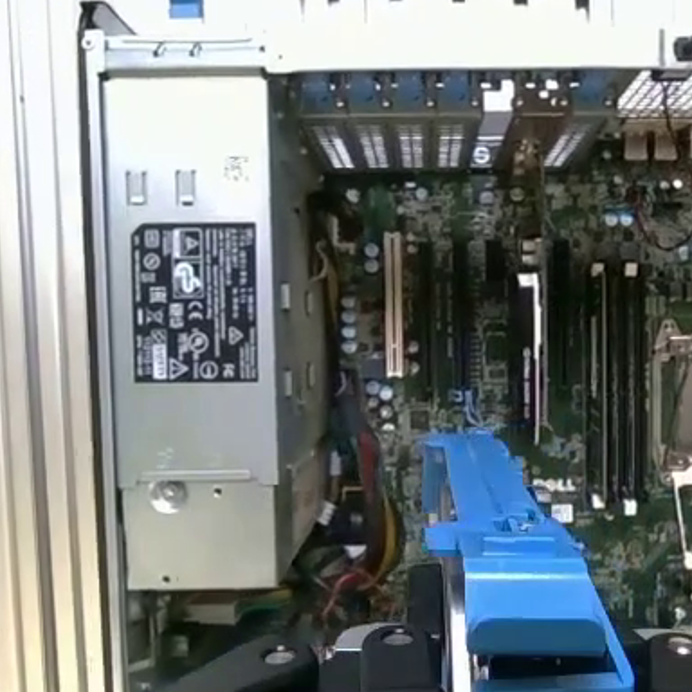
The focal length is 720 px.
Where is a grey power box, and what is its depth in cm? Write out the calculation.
Position in the image: (209, 314)
Endpoints: (201, 72), (221, 588)
Span in the image = sqrt((221 - 201)^2 + (588 - 72)^2) = 516 px
Real span: about 21.0 cm
Depth = focal length * real span / span in the image = 720 * 21.0 / 516 = 29.3 cm
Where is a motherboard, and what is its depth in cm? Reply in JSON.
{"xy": [638, 319], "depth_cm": 43.7}
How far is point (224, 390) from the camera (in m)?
0.29
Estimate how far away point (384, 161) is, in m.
0.41
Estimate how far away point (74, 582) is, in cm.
47.5
